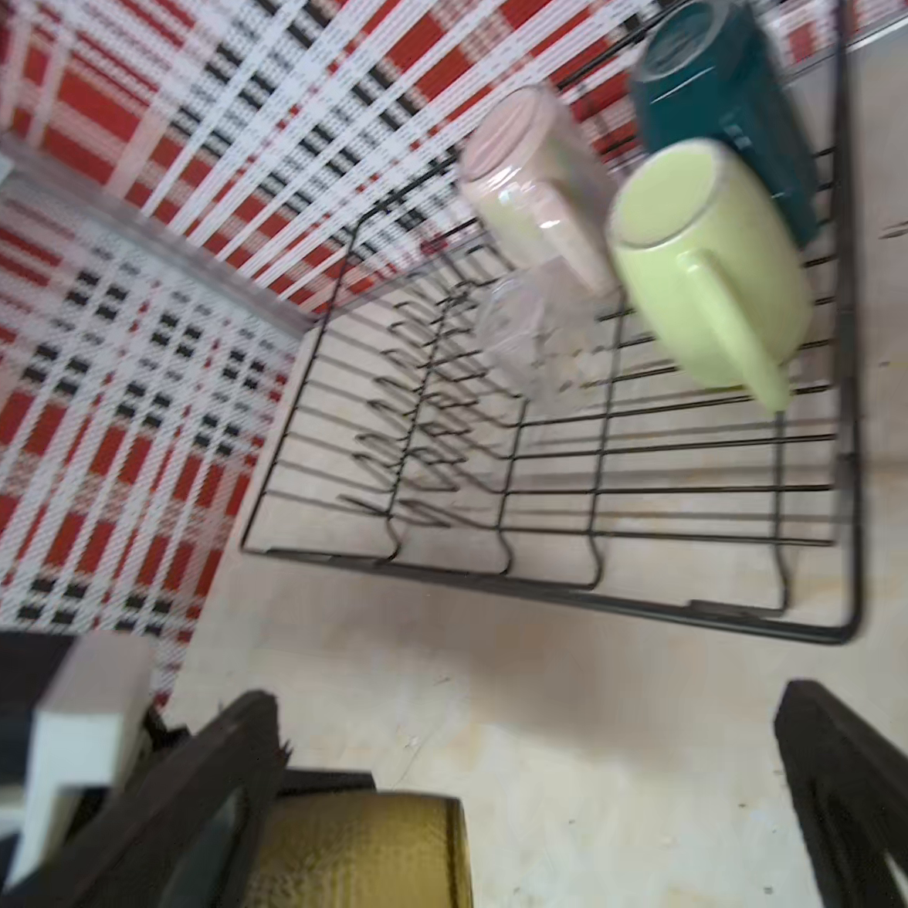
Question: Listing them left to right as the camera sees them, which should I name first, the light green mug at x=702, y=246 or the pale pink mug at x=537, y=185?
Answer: the pale pink mug

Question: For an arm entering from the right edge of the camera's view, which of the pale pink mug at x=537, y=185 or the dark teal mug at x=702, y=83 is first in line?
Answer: the dark teal mug

